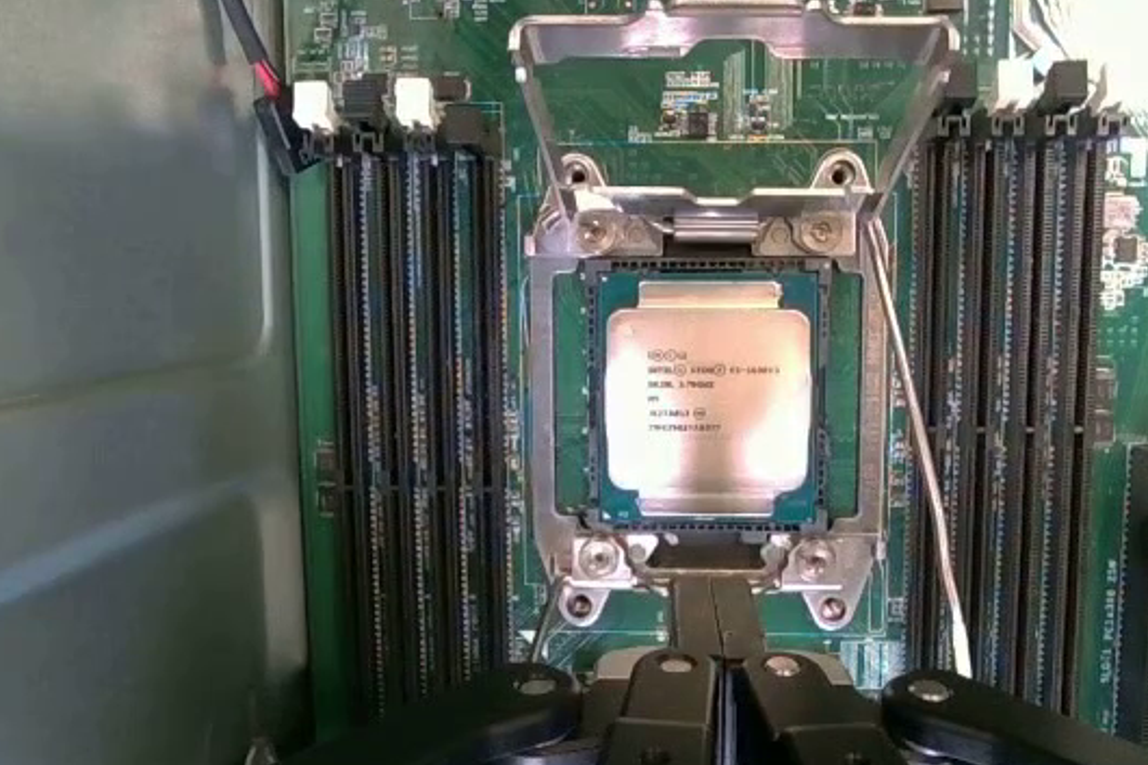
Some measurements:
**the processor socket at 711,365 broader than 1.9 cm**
Yep.

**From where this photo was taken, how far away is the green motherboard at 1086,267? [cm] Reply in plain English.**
The green motherboard at 1086,267 has a depth from the camera of 17.8 cm.

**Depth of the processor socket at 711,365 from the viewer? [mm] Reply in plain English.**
Seen from the camera, the processor socket at 711,365 lies at a depth of 179 mm.

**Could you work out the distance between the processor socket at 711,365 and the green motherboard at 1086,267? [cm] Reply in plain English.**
The distance separating the processor socket at 711,365 and the green motherboard at 1086,267 is roughly 8.1 cm.

